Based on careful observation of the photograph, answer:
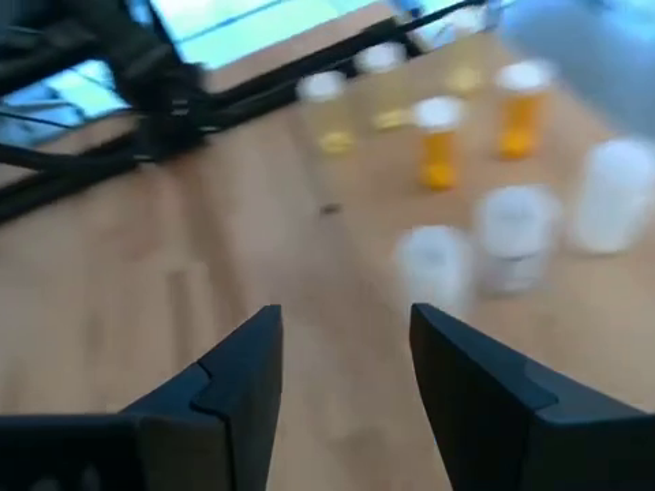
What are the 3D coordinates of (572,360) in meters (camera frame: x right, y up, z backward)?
(0.126, -0.059, -0.230)

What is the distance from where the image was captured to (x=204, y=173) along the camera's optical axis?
2.020ft

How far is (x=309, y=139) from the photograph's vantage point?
1.991 ft

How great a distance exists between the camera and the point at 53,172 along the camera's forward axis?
621mm

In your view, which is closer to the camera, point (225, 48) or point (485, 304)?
point (485, 304)

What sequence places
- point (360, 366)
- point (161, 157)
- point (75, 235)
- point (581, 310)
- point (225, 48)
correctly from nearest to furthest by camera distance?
point (581, 310)
point (360, 366)
point (75, 235)
point (161, 157)
point (225, 48)

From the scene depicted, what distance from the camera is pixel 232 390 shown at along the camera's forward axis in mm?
64

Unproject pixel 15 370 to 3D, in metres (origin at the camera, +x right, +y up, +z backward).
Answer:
(-0.357, -0.143, -0.487)

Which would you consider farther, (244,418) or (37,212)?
(37,212)

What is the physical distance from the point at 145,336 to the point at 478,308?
0.367 meters

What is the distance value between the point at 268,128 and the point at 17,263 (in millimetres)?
399

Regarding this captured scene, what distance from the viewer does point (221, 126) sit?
0.654 meters

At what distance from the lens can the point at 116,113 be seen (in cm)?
76.1

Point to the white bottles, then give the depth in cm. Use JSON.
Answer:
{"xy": [508, 233], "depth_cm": 21.4}

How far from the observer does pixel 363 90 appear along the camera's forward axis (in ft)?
1.329

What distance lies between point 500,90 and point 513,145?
0.083 meters

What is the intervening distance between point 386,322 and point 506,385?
367 mm

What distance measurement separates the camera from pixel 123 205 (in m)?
0.615
